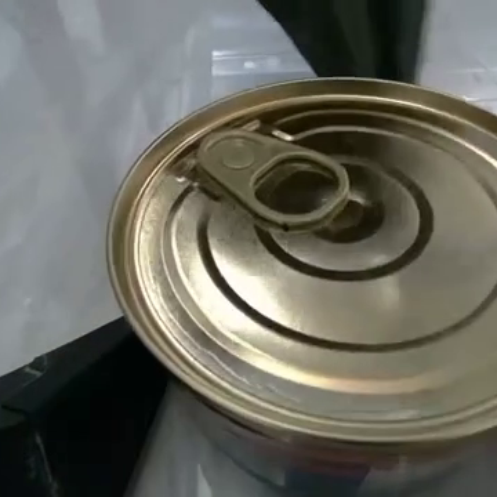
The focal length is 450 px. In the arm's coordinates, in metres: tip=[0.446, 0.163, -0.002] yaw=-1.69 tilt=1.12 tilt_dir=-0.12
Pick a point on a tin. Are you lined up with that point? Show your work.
Tin: at (365, 269)
Spot straight below the gripper: (352, 324)
Error right in the image ≈ -0.001 m
Error up in the image ≈ -0.011 m (measured parallel to the ground, though from here the point appears above the landing spot)
Image right, in the arm's axes = (cos(yaw), sin(yaw)) = (cos(-1.69), sin(-1.69)) = (-0.119, -0.993)
Image up, in the arm's axes = (-sin(yaw), cos(yaw)) = (0.993, -0.119)
Move = error right × image right + error up × image up = -0.001 × (-0.119, -0.993) + (-0.011) × (0.993, -0.119) = (-0.011, 0.002) m
Goal = tip + move = (0.446, 0.163) + (-0.011, 0.002) = (0.435, 0.165) m
Length of the move = √((-0.011)² + 0.002²) = 0.011 m
Lined up (within 0.02 m)? 0.011 < 0.02, so yes
